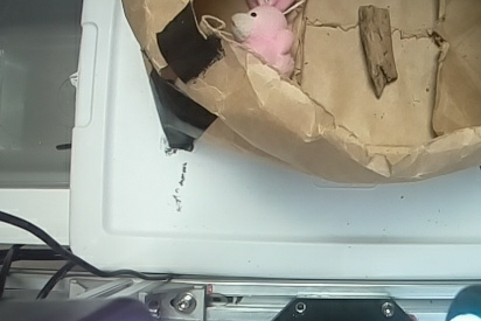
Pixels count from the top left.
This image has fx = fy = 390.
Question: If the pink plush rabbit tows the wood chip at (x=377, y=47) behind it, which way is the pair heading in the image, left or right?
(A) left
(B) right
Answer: (A)

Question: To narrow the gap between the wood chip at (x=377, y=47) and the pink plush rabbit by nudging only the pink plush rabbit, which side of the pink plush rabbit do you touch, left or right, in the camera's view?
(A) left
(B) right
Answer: (A)

